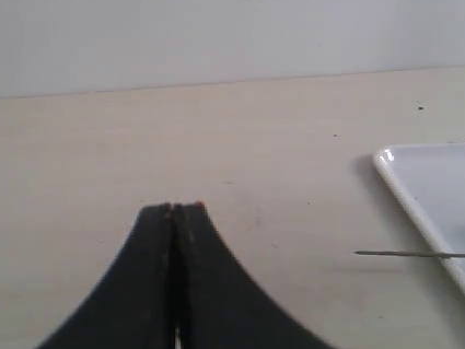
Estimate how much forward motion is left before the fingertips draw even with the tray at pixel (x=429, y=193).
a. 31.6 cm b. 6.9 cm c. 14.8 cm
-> a
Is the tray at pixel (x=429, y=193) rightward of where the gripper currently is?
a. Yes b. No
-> a
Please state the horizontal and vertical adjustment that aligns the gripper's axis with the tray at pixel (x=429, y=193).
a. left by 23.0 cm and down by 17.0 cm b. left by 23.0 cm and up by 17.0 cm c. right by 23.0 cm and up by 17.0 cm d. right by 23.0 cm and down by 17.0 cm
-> d
